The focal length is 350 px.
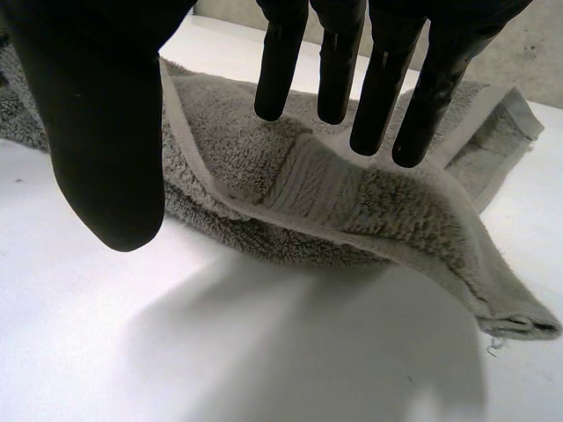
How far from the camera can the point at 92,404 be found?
139 millimetres

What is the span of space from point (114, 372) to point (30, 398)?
0.032m

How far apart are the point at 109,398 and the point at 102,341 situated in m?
0.027

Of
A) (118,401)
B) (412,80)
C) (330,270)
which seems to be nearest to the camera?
(118,401)

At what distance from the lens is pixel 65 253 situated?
19.2 cm

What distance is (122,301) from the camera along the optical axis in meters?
0.173

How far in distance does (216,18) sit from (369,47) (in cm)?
43.3

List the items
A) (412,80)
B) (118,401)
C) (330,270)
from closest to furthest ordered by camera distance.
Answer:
(118,401) < (330,270) < (412,80)

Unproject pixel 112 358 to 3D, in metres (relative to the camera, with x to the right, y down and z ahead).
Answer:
(-0.074, 0.067, 0.153)

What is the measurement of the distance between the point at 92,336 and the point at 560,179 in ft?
1.250

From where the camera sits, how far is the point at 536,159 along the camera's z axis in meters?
0.340

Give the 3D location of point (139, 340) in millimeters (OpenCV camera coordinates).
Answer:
(-64, 61, 160)

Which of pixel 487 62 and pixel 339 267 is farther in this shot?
pixel 487 62

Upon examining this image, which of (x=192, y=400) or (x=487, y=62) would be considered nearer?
(x=192, y=400)

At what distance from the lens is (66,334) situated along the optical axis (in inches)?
6.28

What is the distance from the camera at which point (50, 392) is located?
0.465ft

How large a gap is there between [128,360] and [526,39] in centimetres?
71.1

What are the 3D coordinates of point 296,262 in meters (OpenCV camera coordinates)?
(0.009, 0.028, 0.179)

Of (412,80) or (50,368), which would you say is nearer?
(50,368)

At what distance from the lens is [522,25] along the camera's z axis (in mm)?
556

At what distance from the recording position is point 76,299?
0.567 feet

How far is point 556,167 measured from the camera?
33.2cm

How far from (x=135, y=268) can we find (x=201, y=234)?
0.137 feet
